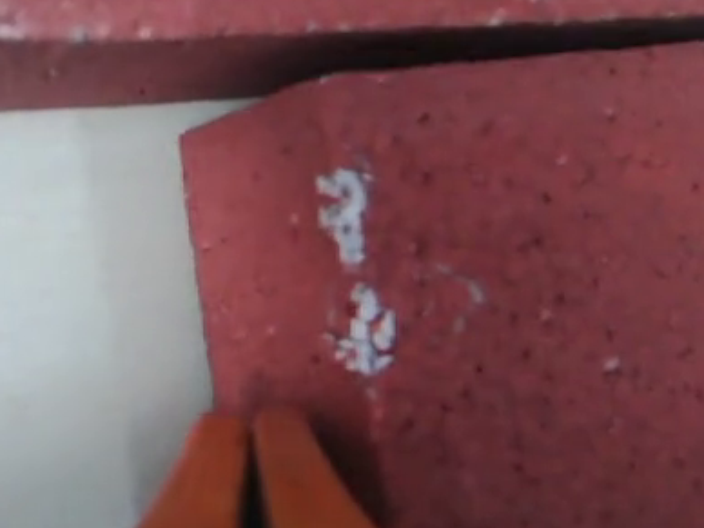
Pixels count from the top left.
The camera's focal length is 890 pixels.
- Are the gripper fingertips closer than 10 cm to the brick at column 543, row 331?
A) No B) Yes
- B
